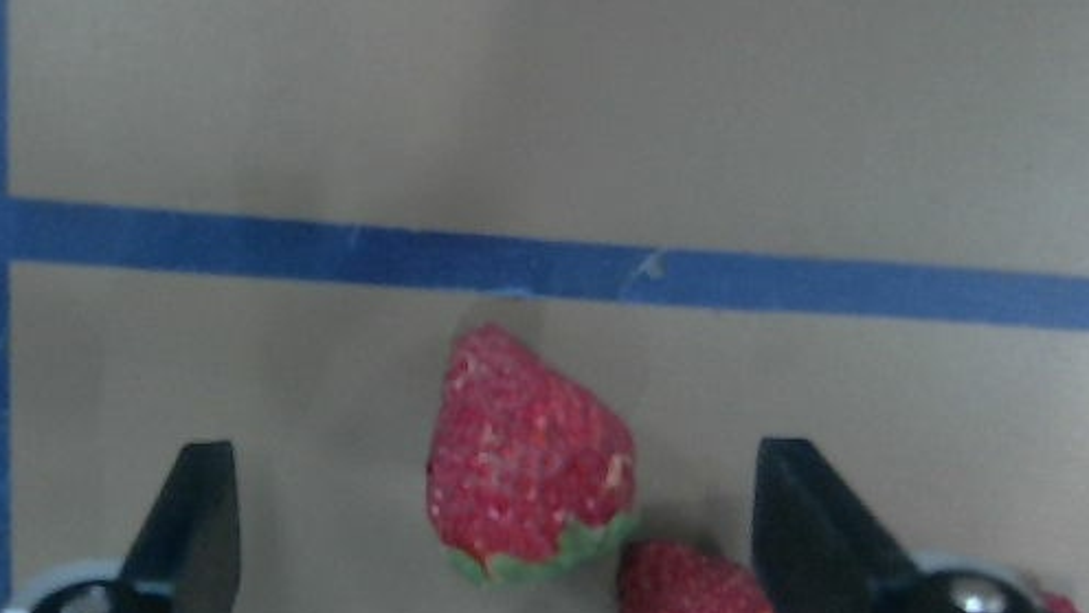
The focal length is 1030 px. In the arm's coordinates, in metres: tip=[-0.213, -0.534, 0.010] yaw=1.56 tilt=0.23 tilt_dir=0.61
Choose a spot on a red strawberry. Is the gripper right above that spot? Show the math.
Red strawberry: at (532, 458)
Spot straight below the gripper: (494, 485)
Gap right in the image ≈ 0.003 m
Gap up in the image ≈ 0.014 m
Image right, in the arm's axes = (cos(yaw), sin(yaw)) = (cos(1.56), sin(1.56)) = (0.011, 1.000)
Image up, in the arm's axes = (-sin(yaw), cos(yaw)) = (-1.000, 0.011)
Move = gap right × image right + gap up × image up = 0.003 × (0.011, 1.000) + 0.014 × (-1.000, 0.011) = (-0.014, 0.003) m
Goal = tip + move = (-0.213, -0.534) + (-0.014, 0.003) = (-0.227, -0.531) m
Distance to move = √((-0.014)² + 0.003²) = 0.014 m
Lined up (within 0.02 m)? 0.014 < 0.02, so yes
